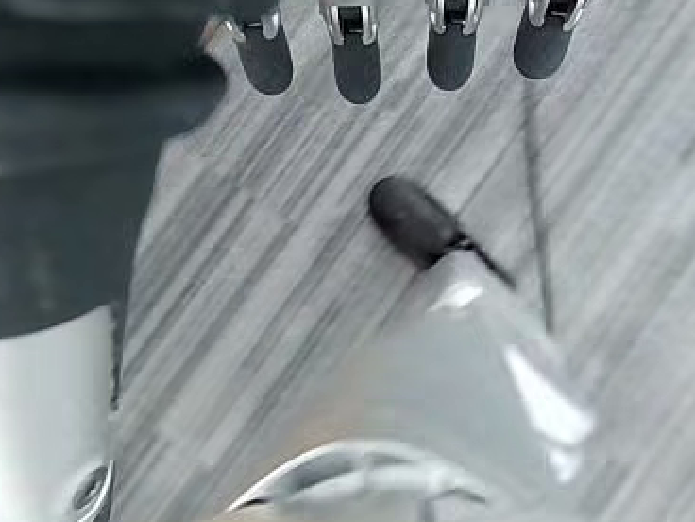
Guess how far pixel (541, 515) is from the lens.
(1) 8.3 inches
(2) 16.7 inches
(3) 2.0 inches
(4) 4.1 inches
(1)
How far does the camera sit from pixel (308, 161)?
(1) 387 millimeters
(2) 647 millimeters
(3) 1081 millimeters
(2)
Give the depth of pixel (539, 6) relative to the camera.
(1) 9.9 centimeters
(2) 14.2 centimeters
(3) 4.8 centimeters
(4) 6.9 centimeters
(2)
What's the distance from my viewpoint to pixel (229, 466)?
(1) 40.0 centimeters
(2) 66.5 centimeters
(2)
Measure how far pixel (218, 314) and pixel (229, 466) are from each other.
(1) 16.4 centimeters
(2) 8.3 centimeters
(1)
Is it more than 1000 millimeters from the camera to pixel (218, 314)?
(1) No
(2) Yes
(1)
